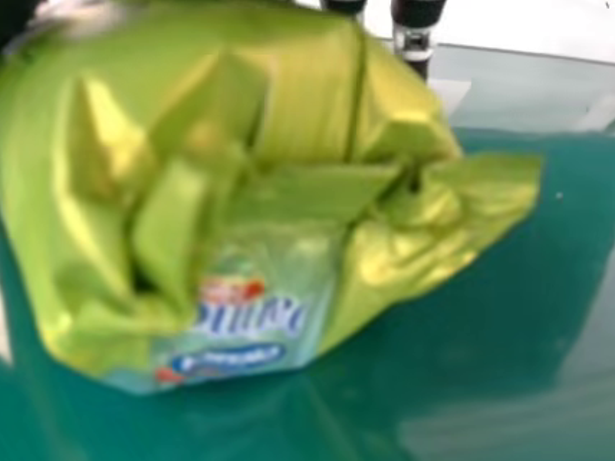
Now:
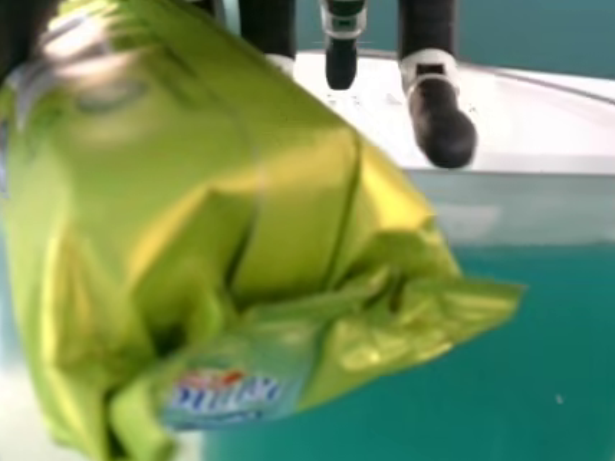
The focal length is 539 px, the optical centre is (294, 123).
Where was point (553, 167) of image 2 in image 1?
[519, 43]
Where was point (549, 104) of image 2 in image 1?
out of view
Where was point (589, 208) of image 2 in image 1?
[556, 80]
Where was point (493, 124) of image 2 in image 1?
out of view
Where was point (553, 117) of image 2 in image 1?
out of view
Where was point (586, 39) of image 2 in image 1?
out of view
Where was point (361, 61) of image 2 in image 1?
out of view
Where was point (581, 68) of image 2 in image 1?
out of view
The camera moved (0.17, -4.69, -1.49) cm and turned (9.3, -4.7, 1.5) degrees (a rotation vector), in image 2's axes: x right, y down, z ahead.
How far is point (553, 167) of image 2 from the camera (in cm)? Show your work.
Match in image 1: (519, 43)
Lens distortion: too large to triangulate
Estimated depth ≈ 49.2 cm
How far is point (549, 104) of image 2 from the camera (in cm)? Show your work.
Match in image 1: out of view, so can't triangulate
Estimated depth ≈ 52.0 cm
